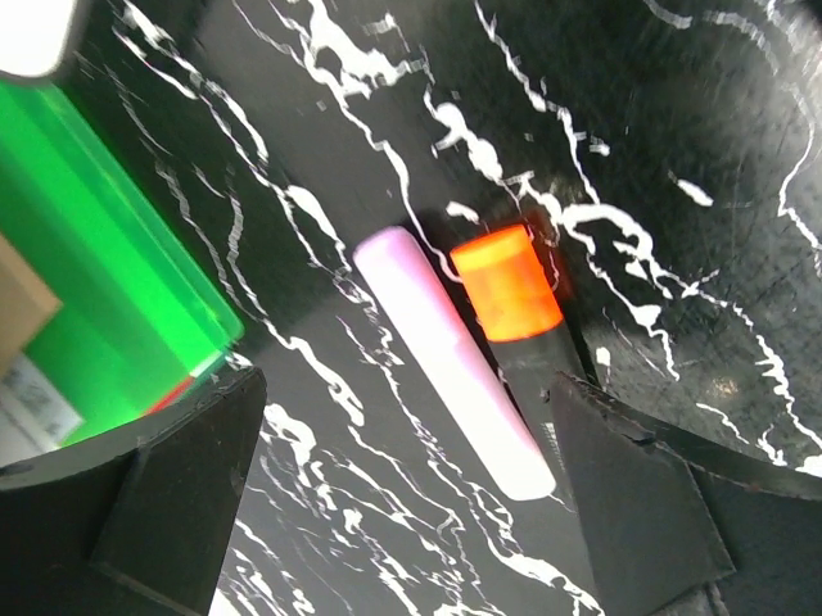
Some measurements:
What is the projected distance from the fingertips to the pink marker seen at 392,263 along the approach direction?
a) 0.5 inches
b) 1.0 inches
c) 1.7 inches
c) 1.7 inches

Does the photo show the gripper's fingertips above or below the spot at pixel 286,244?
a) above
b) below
b) below

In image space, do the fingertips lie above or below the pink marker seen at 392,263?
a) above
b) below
b) below

